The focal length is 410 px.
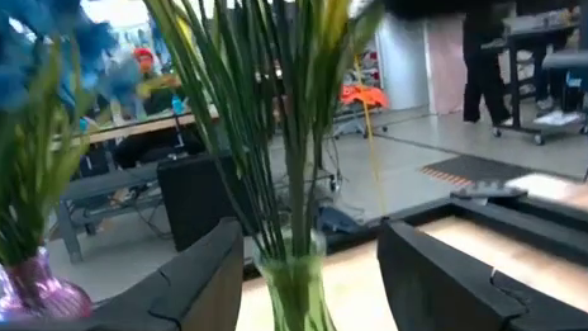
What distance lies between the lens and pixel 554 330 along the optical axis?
51mm

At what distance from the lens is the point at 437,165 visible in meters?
3.49

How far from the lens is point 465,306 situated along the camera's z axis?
0.07 metres

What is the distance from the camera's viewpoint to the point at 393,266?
97 mm

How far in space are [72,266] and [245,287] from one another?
8.719 ft

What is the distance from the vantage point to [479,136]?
13.392ft

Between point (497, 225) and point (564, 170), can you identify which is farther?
point (564, 170)

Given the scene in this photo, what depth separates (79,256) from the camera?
275.9cm

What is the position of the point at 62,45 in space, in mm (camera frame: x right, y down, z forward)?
(-109, -57, 187)

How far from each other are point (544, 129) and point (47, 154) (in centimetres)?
404.6

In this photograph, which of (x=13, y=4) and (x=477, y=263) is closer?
(x=477, y=263)

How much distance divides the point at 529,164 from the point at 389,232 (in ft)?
11.29

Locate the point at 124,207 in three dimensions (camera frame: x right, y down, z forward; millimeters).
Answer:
(-1190, 293, 2828)

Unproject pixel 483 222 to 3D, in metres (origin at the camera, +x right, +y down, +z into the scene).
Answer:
(0.210, 0.063, 0.465)

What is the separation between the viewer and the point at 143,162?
2.91 metres

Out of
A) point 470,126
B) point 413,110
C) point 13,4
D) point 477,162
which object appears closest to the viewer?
point 13,4

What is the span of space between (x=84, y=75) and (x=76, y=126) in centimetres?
2.9

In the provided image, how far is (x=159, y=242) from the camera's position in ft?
9.13

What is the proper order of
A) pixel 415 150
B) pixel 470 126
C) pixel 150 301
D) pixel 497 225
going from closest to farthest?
pixel 150 301 < pixel 497 225 < pixel 415 150 < pixel 470 126

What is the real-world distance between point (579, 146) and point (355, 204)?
1861mm

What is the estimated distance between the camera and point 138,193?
2939 millimetres

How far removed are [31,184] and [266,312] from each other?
0.744 ft

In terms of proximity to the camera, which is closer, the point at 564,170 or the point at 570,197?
the point at 570,197
